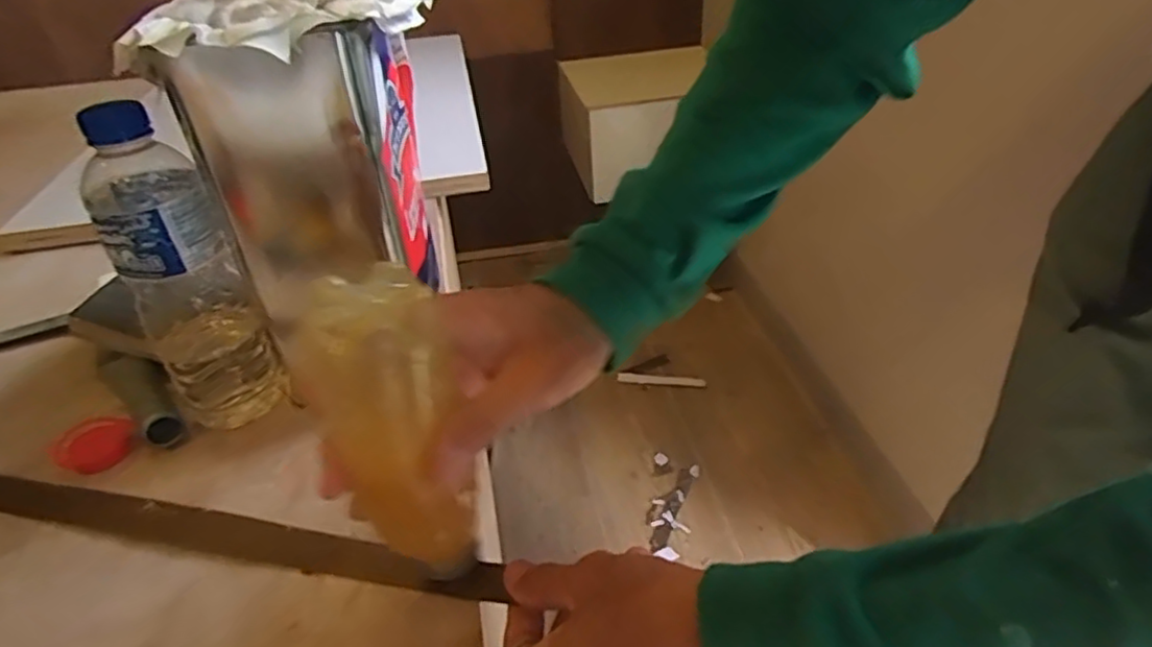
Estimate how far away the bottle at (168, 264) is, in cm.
41.1
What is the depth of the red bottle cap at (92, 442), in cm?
43.3
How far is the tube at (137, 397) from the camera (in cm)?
46.8
